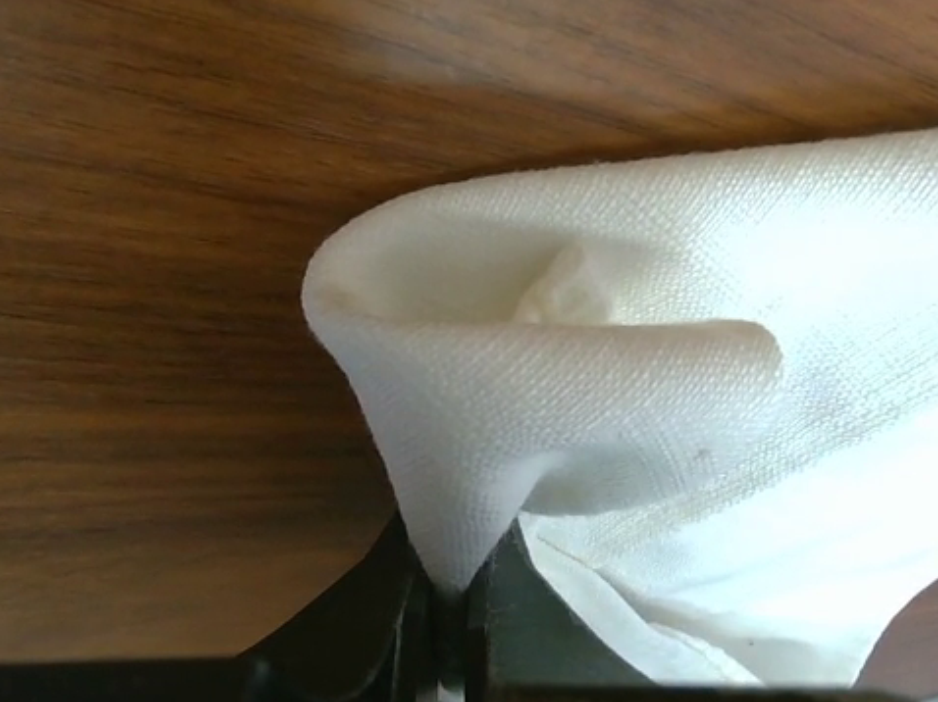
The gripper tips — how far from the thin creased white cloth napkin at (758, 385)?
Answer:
7.0 centimetres
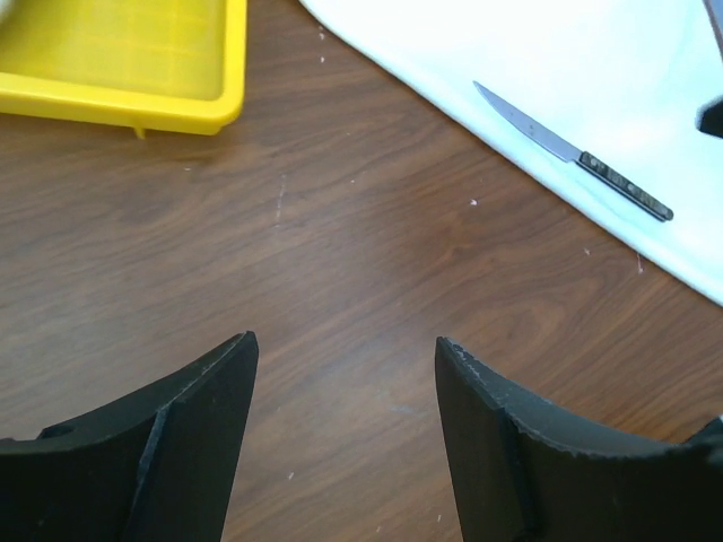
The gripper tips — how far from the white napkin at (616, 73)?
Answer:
43.3 centimetres
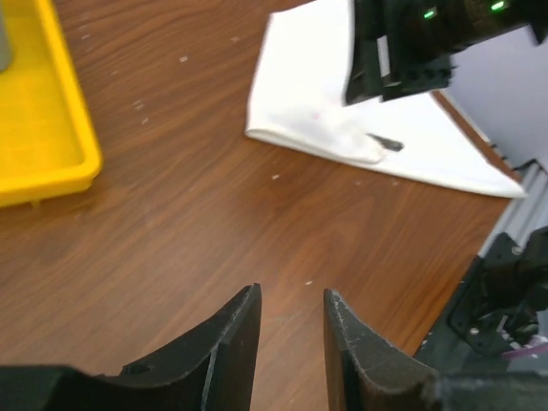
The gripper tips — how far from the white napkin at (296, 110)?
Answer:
41.5 centimetres
